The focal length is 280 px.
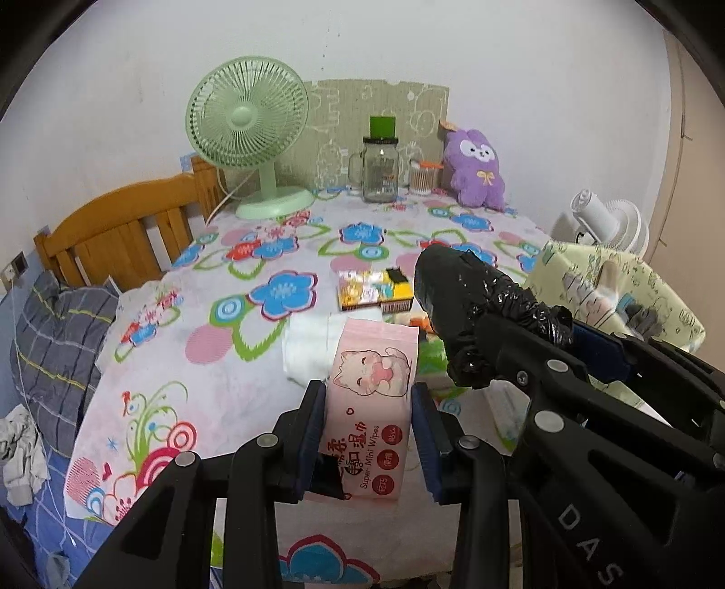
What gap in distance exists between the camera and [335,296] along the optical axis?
306 millimetres

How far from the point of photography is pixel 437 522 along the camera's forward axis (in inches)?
5.38

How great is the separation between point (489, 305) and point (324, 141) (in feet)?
2.067

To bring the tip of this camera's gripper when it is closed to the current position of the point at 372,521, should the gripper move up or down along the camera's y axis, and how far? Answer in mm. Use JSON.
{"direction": "down", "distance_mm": 92}

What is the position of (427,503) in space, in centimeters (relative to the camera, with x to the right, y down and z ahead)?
(4.0, 12.0, 14.7)

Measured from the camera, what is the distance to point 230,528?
0.042 m

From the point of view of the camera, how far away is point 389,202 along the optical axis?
0.545 meters

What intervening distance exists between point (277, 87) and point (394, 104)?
1.048 feet

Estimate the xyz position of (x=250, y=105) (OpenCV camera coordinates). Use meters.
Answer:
(-0.179, -0.329, 0.313)

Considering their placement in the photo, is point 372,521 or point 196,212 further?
point 196,212

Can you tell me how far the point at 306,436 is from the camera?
8.1cm

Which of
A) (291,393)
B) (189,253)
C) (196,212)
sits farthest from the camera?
(196,212)

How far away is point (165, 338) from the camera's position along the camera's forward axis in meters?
0.254

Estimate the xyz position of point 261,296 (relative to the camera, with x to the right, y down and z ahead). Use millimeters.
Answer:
(-119, -23, 303)

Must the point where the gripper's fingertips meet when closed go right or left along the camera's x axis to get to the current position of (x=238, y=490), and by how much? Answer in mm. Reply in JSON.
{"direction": "left", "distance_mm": 31}

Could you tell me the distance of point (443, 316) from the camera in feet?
0.421

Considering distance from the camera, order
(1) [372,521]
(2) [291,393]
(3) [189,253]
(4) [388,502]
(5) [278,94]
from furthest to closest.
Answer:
(3) [189,253]
(5) [278,94]
(2) [291,393]
(1) [372,521]
(4) [388,502]

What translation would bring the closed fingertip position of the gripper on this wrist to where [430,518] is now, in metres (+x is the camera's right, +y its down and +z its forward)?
(0.041, 0.093, 0.008)

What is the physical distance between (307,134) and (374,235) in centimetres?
35.8

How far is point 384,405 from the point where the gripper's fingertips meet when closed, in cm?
1.9

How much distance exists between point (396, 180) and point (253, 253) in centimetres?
32.4

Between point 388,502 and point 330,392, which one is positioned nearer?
point 388,502

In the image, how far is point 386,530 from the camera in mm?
134

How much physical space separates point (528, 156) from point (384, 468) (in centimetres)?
84.8

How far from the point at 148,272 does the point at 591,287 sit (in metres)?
1.003

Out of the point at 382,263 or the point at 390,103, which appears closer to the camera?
the point at 382,263

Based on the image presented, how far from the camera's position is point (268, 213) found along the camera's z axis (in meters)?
0.492
